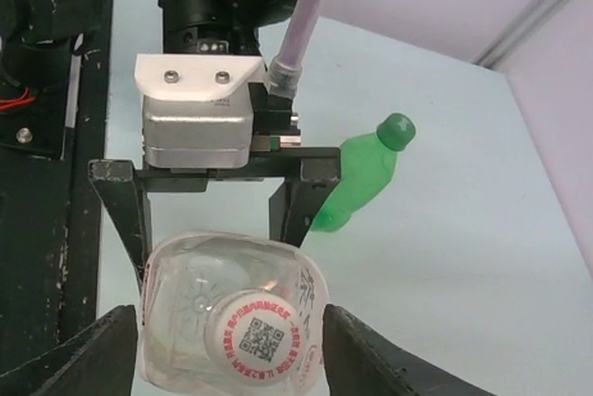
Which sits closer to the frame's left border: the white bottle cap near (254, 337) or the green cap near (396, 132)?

The white bottle cap

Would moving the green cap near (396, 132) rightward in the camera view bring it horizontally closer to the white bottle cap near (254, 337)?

No

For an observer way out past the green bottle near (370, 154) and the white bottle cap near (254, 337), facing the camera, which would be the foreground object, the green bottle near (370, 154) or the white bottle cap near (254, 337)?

The green bottle

